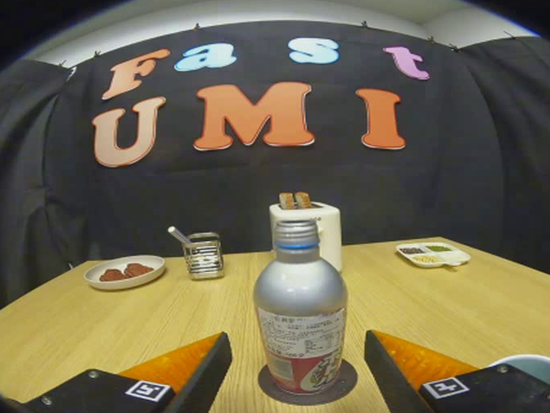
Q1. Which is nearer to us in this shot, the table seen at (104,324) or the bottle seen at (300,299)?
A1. bottle

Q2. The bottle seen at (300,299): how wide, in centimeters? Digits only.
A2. 6.2

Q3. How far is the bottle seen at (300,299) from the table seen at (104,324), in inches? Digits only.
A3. 13.4

